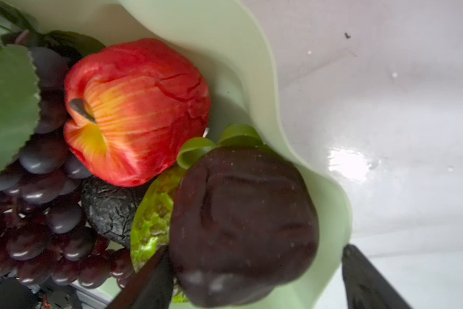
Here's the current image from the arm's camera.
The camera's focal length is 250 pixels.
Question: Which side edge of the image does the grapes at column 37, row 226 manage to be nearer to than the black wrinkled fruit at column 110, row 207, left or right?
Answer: left

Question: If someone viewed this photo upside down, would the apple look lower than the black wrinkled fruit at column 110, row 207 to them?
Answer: yes

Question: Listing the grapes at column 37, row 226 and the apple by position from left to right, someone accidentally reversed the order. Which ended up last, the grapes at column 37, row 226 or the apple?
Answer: the grapes

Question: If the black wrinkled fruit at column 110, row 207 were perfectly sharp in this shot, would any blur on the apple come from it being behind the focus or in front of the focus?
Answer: in front of the focus

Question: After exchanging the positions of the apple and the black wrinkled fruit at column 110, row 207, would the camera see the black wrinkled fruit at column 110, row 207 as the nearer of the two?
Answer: yes

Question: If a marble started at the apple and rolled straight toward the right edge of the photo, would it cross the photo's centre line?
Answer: yes

